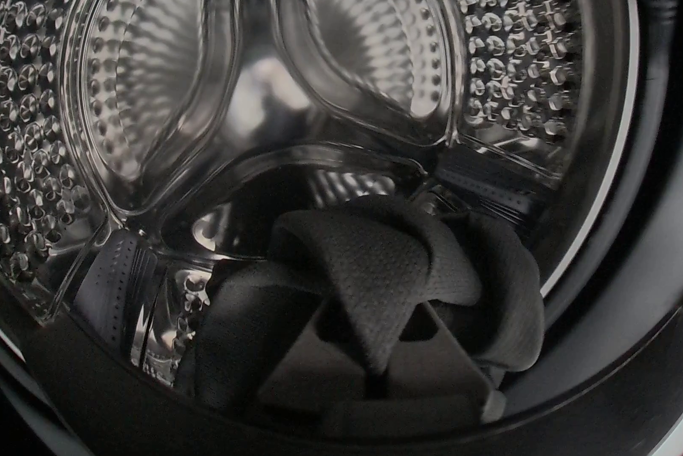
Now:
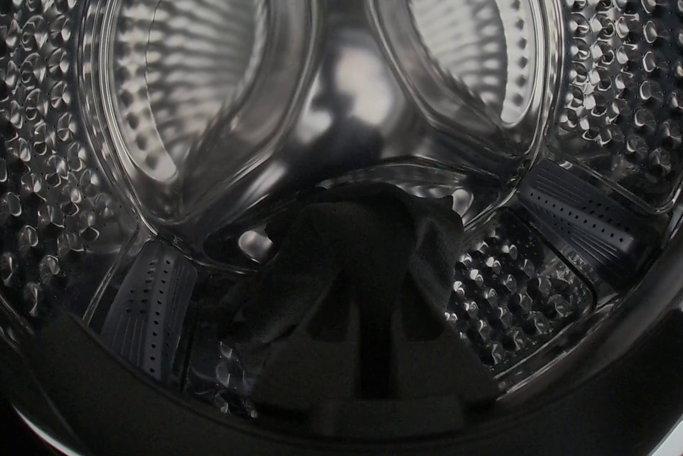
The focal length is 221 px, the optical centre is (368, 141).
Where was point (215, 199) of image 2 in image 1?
[168, 190]
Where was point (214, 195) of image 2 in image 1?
[167, 187]
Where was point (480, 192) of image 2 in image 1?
[400, 178]
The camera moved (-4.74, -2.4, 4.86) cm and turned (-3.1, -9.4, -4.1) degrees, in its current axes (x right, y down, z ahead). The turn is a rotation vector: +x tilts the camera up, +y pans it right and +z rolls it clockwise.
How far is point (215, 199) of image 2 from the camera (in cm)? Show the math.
Same point in image 1: (168, 190)
Lens distortion: too large to triangulate
Depth ≈ 16.9 cm
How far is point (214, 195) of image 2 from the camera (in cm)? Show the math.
Same point in image 1: (167, 187)
Lens distortion: too large to triangulate
Depth ≈ 16.8 cm
